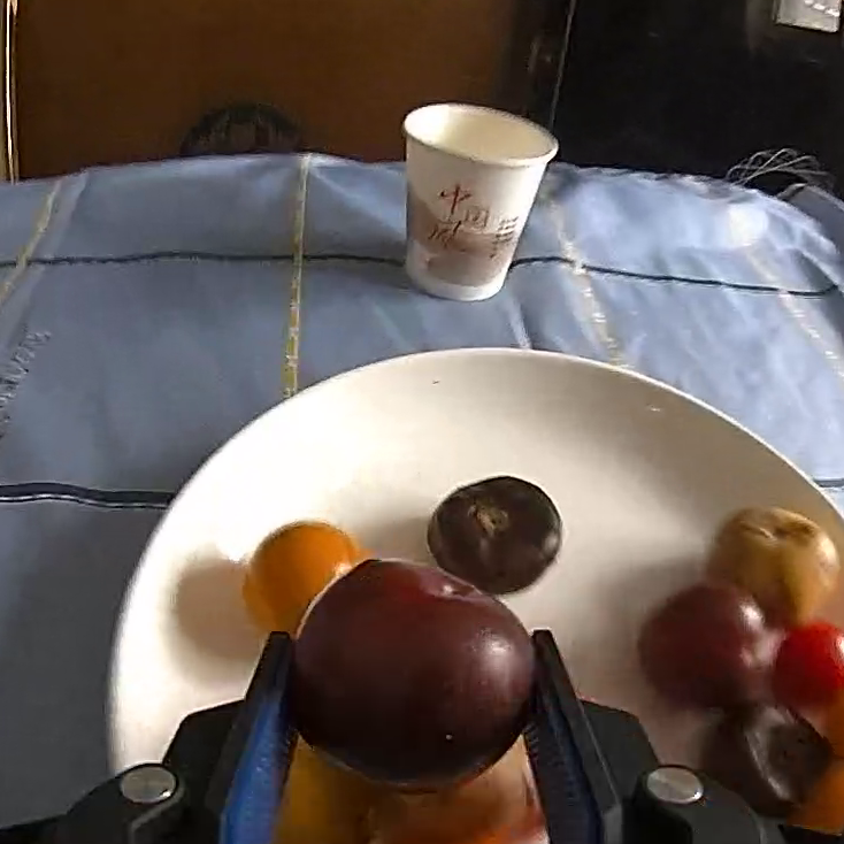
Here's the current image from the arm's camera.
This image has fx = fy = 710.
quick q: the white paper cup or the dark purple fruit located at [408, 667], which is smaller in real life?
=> the dark purple fruit
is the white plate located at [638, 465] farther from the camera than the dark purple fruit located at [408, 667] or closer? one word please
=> farther
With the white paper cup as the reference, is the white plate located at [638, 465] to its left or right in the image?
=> right
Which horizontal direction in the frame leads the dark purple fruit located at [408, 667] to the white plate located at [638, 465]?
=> right
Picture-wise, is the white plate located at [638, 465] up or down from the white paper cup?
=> down
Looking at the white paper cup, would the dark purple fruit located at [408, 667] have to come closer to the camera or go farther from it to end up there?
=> farther
